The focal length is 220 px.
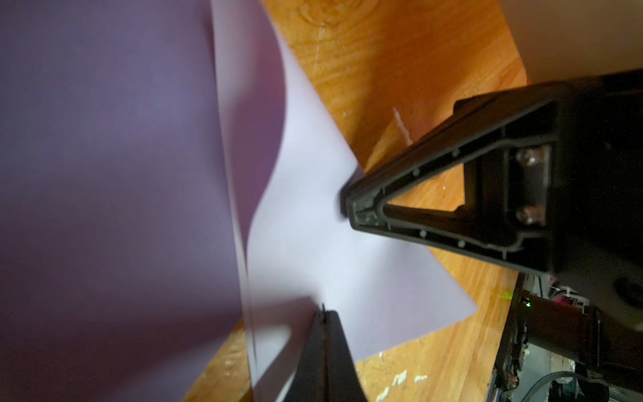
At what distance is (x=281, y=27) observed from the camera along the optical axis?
86 millimetres

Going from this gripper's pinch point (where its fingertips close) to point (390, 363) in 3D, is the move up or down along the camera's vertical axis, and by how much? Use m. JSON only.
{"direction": "down", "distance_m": 0.043}

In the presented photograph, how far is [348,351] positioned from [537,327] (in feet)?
1.310

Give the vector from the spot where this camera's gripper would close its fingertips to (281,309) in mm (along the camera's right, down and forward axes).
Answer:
(-16, -9, -9)

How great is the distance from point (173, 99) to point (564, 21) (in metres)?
0.137

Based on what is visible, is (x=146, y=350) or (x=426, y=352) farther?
(x=426, y=352)

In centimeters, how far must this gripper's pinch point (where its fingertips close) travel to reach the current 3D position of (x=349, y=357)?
2.7

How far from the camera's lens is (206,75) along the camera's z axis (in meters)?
0.069

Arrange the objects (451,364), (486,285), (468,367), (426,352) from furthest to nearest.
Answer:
(486,285) > (468,367) > (451,364) > (426,352)

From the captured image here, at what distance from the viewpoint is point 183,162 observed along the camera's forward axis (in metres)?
0.066

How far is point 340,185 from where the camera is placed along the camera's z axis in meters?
0.105

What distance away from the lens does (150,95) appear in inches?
2.37

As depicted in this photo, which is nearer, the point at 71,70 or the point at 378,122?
the point at 71,70

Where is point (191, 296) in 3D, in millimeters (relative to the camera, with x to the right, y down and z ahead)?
(-40, 29, 68)

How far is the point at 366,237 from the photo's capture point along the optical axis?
0.117 meters

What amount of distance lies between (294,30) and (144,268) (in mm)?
93

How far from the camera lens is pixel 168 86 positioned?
0.206 feet

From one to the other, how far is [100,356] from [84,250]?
25mm

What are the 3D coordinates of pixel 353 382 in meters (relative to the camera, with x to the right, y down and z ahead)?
(0.008, 0.048, 0.062)

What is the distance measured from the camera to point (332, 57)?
0.102 metres

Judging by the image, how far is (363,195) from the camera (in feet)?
0.321

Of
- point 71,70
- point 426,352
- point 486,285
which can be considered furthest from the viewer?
point 486,285

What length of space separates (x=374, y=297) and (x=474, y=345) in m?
0.184

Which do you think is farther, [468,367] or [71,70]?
[468,367]

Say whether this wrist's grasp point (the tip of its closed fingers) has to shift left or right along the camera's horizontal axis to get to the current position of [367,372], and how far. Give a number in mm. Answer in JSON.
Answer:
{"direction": "right", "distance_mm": 23}

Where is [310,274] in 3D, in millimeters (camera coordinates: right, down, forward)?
(-6, 31, 95)

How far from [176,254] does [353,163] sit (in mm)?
79
